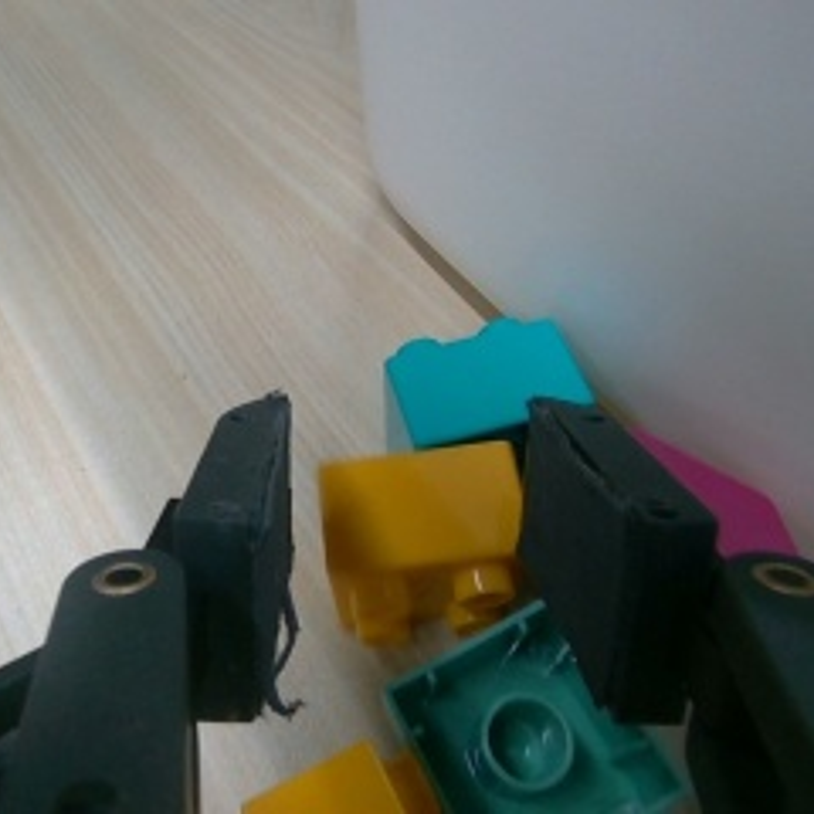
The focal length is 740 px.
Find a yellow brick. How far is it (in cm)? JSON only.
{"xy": [425, 534], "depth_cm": 10.3}
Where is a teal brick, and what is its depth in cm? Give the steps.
Location: (486, 378)
Endpoints: (387, 389), (583, 373)
Apparent size = sqrt((583 - 387)^2 + (389 - 373)^2) = 197 px
Real size ≈ 3.5 cm
Depth = focal length * real size / apparent size = 740 * 3.5 / 197 = 13.1 cm
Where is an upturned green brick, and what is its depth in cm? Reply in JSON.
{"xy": [527, 737], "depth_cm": 11.0}
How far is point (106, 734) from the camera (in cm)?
5.1
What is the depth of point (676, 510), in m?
0.071
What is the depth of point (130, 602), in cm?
6.5
